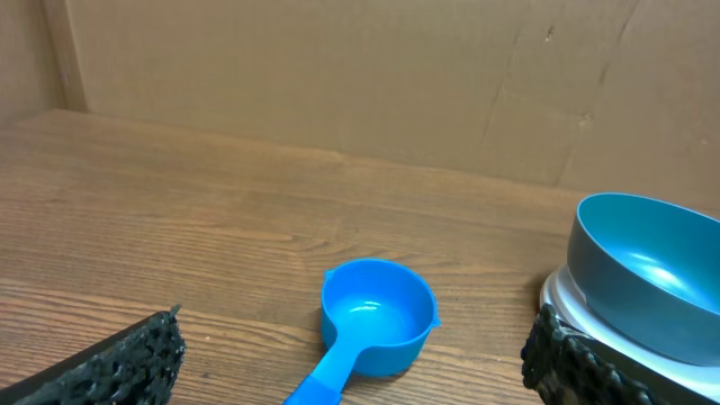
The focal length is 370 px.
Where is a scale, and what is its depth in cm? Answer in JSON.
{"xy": [560, 294], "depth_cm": 32.1}
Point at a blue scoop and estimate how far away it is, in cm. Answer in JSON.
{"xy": [380, 320], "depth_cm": 30.5}
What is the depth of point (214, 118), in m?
0.602
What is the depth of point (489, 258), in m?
0.411
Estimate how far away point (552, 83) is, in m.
0.545
